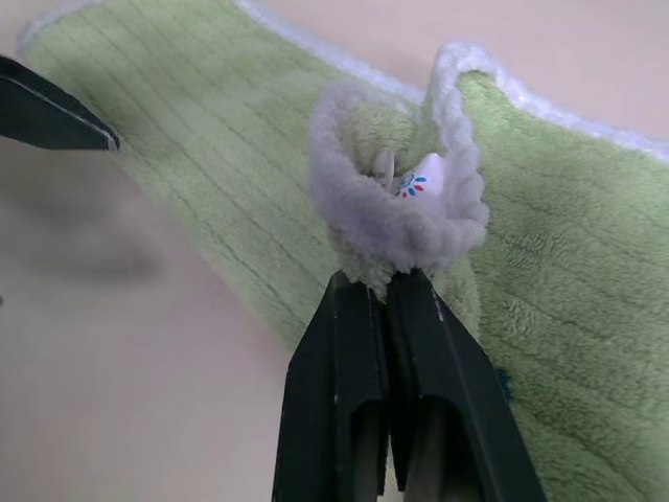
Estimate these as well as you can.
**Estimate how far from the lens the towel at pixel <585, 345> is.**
9.1 cm

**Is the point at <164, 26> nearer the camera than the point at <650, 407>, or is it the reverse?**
the point at <650, 407>

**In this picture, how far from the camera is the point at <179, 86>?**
18.3 cm

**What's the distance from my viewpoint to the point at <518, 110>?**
13.6 cm

